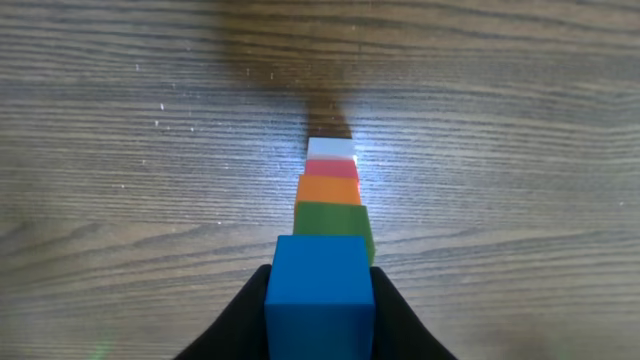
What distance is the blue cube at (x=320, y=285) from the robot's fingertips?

It measures 20 mm.

